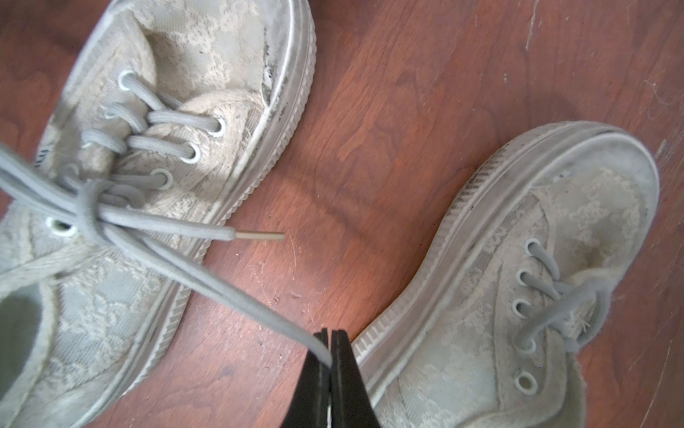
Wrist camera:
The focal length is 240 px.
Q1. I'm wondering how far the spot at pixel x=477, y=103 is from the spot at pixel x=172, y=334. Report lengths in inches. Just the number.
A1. 9.8

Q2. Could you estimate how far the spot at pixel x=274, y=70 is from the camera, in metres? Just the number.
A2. 0.113

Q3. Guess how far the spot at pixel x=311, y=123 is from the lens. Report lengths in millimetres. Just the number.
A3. 159

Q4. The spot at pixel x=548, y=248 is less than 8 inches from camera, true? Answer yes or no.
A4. yes

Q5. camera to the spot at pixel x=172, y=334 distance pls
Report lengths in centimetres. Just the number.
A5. 14.7

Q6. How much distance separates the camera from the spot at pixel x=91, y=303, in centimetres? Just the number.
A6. 9.4

